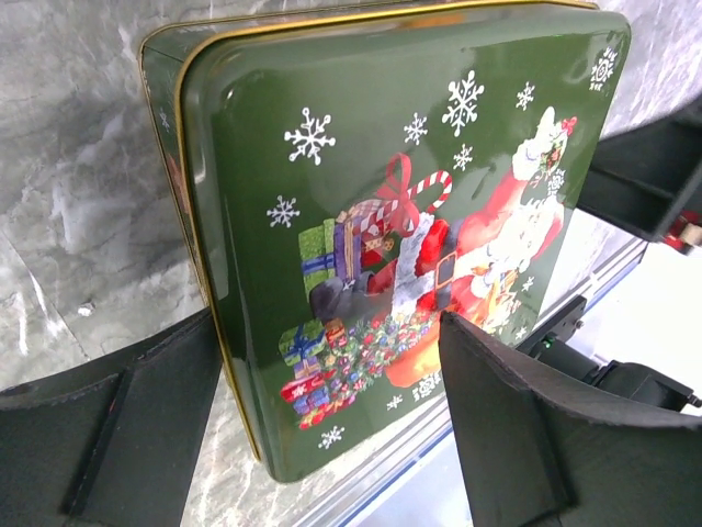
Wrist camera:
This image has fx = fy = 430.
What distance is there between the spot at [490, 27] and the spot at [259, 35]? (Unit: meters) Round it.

Just about 0.07 meters.

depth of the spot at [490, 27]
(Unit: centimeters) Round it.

12 centimeters or so.

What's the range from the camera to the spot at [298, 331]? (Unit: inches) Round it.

Estimated at 5 inches.

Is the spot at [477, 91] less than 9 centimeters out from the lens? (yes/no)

no

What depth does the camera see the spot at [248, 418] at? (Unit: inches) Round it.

Roughly 6 inches.

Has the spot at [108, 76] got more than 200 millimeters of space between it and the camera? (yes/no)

no

